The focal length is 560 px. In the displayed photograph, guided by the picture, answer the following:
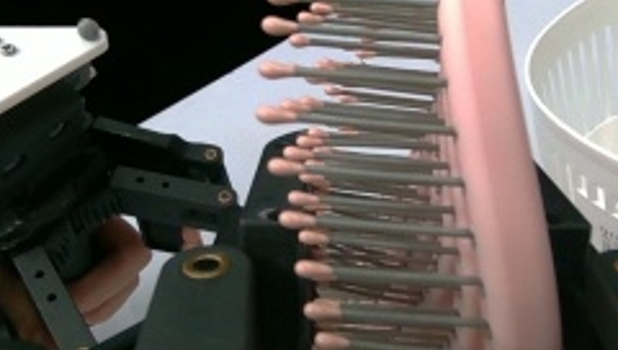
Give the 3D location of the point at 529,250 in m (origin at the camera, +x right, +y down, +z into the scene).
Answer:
(0.025, 0.009, 0.063)

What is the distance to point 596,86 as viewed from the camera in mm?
262

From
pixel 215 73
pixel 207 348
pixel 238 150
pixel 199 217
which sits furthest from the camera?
pixel 215 73

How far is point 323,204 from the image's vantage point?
0.255 feet

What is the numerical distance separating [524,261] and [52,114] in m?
0.180

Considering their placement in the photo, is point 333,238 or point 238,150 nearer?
point 333,238

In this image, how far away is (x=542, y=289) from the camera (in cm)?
6.3

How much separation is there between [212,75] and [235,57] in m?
0.060

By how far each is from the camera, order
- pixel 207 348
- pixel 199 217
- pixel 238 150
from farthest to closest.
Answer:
pixel 238 150 → pixel 199 217 → pixel 207 348

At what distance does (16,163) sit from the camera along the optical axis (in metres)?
0.197

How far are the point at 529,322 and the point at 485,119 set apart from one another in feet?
0.078

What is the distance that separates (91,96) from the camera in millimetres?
1033

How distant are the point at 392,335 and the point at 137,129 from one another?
0.182 meters

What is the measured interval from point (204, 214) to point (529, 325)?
0.168 meters

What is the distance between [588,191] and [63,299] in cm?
18.4

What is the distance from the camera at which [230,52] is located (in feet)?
3.683

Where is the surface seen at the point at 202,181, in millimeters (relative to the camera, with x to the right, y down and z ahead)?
(-43, 2, 228)

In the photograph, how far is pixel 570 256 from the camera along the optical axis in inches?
2.92

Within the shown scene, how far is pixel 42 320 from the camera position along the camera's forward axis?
207mm

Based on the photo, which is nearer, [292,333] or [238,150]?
[292,333]

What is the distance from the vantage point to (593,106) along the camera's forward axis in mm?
268

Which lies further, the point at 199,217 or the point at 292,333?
the point at 199,217

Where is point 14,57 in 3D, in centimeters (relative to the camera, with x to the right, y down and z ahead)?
(-9.5, -3.8, 18.1)
